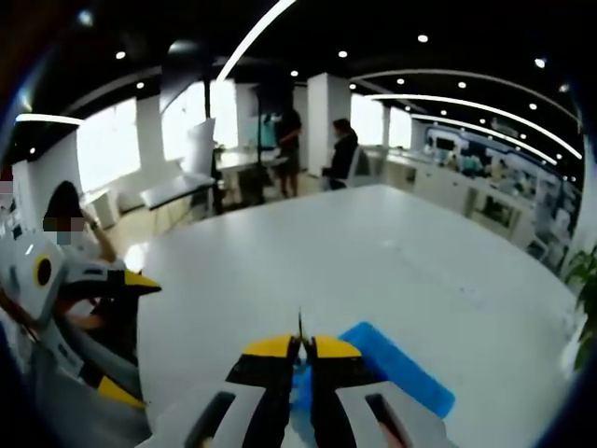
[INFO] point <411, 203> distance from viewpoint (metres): 0.8
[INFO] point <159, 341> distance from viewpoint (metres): 0.2
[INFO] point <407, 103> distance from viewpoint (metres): 3.8
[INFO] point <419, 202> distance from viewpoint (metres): 0.8
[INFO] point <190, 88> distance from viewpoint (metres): 2.5
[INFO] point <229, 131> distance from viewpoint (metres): 3.4
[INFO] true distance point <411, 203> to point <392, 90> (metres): 4.4
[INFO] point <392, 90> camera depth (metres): 3.3
